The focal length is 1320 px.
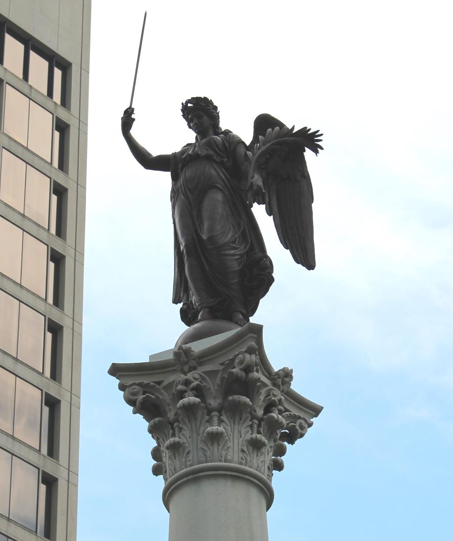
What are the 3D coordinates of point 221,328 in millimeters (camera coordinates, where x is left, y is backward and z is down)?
(52, -12899, 564)

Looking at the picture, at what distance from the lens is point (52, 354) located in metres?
66.7

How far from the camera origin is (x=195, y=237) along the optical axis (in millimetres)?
13697

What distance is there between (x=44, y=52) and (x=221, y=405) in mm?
65174

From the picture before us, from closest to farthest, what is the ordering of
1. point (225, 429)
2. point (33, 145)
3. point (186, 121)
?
point (225, 429) < point (186, 121) < point (33, 145)

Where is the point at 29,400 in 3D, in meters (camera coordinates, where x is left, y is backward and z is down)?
(9.35, -62.79, 6.18)

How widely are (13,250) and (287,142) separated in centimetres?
5433

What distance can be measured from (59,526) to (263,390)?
49.6m

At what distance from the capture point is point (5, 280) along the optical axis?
6536 centimetres

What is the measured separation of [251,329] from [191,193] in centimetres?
225

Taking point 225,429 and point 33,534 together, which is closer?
point 225,429

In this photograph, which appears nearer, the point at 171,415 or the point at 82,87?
the point at 171,415

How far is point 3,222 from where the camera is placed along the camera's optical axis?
67297mm

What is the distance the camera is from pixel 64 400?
213 feet

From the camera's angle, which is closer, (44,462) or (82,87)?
(44,462)

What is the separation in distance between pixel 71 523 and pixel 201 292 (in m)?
49.3

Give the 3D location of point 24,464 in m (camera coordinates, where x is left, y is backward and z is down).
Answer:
(9.18, -60.33, 8.83)

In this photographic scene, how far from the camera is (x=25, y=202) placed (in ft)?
228

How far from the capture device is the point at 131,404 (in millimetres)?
12450

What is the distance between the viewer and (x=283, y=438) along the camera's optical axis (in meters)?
12.7

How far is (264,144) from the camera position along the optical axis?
1377cm

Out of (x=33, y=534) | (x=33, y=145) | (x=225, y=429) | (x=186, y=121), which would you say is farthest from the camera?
(x=33, y=145)

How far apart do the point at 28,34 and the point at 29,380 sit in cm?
2100
